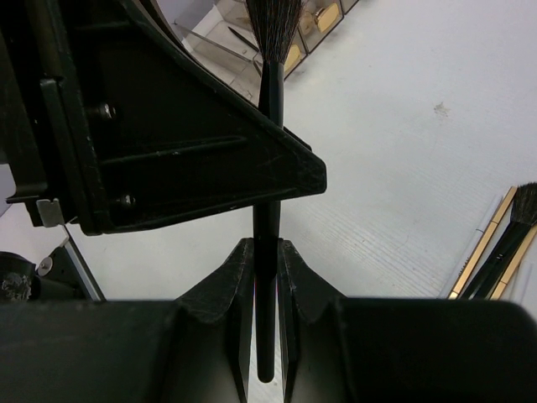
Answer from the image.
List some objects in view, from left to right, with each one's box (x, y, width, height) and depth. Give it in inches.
1. clear plastic organizer: [299, 0, 44, 53], 17.0 in
2. white pen: [438, 195, 65, 103], 11.6 in

